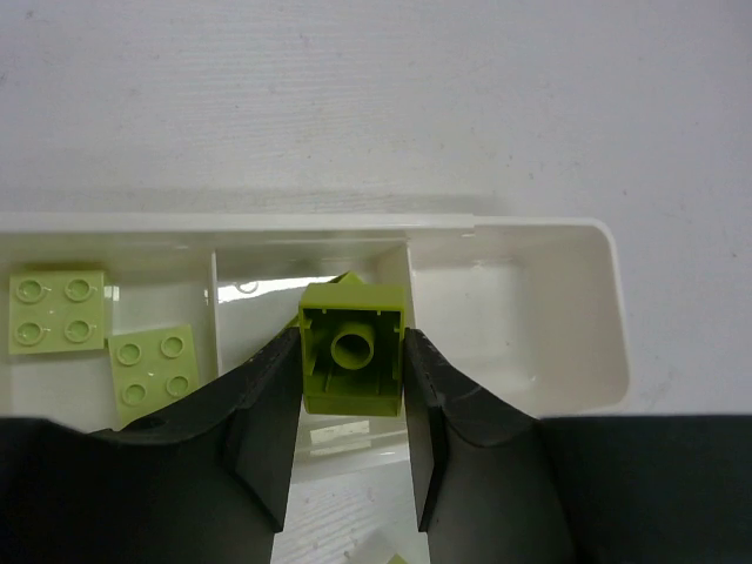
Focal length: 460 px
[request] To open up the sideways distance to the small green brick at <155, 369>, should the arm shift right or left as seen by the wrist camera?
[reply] Right
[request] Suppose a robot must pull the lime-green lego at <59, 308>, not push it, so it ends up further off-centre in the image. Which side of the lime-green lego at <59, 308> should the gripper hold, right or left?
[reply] Left
